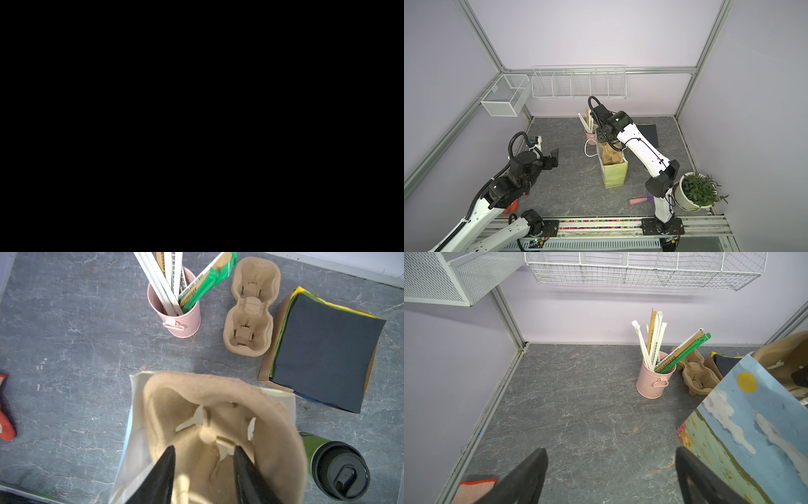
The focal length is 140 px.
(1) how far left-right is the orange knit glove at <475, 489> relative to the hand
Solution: 10.9 inches left, approximately.
